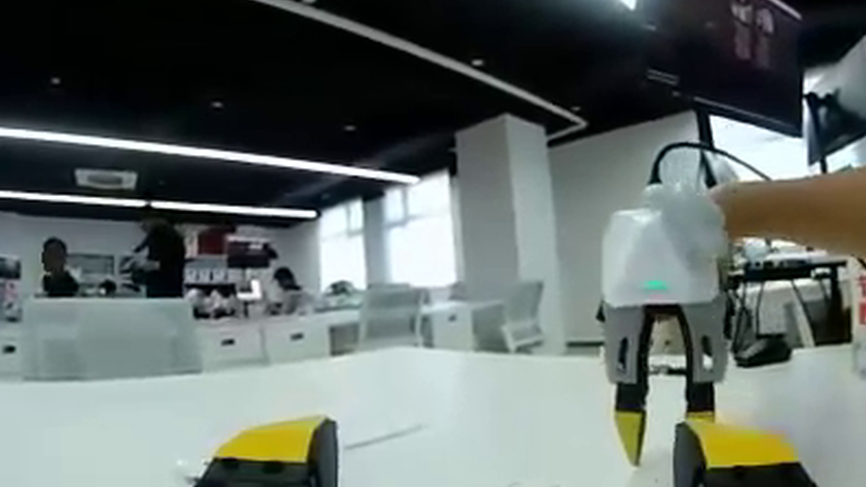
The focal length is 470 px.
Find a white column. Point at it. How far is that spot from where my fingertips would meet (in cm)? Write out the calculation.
Where the fingertips would meet: pixel (490, 415), depth ≈ 12.4 cm
White column: pixel (505, 159), depth ≈ 488.8 cm
Forward = object depth - fingertip depth = 488.8 - 12.4 = 476.4 cm
Right of the fingertips ≈ 5.8 cm
Down from the fingertips ≈ -85.9 cm
Distance = √(forward² + right² + down²) = √(476.4² + 5.8² + (-85.9)²) = 484.1 cm
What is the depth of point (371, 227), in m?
5.988
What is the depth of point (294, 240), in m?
6.003
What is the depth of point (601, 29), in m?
3.430
